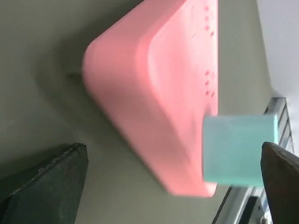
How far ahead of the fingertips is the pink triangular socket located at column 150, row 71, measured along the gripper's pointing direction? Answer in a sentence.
The axial distance from the jaws to the pink triangular socket located at column 150, row 71 is 0.6 inches.
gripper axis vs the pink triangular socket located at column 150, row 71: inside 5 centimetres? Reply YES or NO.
YES
